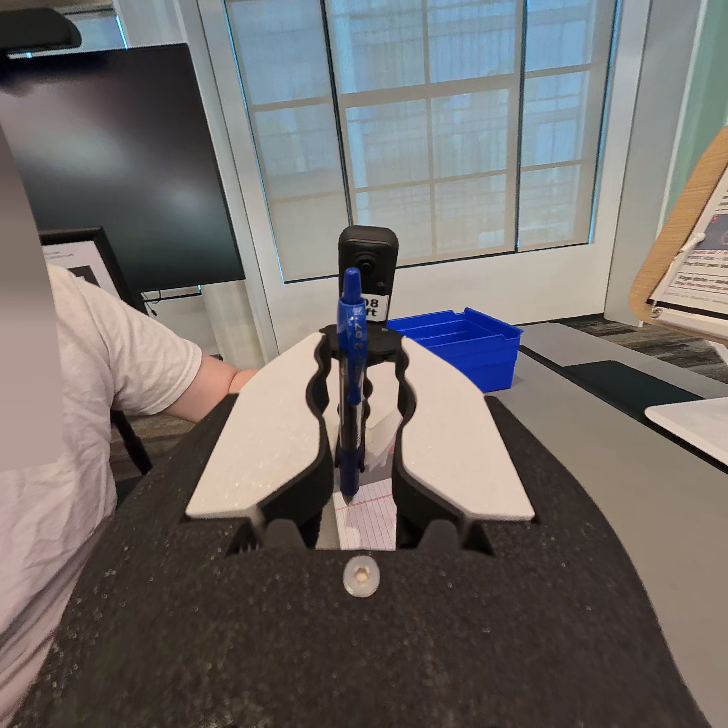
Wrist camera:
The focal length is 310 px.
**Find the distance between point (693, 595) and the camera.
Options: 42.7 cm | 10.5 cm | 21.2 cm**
21.2 cm

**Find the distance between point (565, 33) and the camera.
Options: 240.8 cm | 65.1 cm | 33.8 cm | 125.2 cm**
240.8 cm

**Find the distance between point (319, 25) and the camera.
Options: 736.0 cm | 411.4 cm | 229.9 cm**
229.9 cm

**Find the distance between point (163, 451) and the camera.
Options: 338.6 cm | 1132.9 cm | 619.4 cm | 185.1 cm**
185.1 cm

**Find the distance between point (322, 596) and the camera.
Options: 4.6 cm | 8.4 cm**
4.6 cm

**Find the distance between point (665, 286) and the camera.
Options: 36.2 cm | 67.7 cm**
36.2 cm

